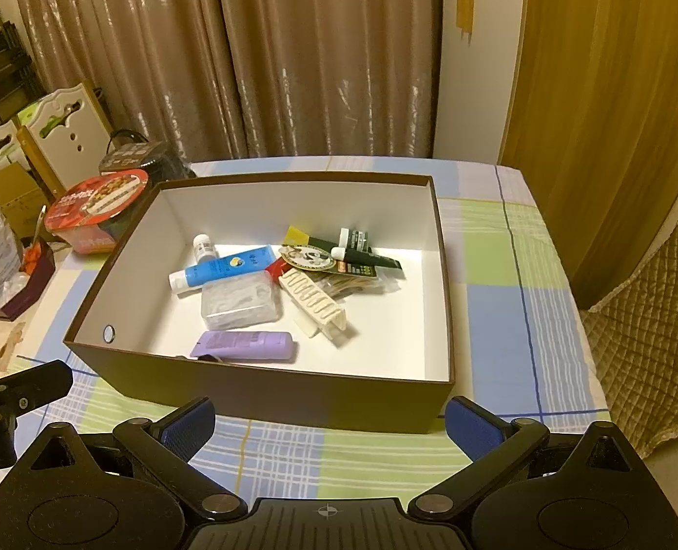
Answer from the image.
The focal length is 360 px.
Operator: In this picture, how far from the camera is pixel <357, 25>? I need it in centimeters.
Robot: around 112.8 cm
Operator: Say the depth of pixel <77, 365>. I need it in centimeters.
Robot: around 37.6 cm
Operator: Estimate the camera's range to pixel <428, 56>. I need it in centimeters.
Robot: around 115.8 cm
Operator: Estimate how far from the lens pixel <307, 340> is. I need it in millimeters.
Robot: around 391 mm
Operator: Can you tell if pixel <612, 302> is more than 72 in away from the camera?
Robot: no
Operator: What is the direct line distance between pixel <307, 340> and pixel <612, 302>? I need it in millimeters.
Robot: around 807 mm
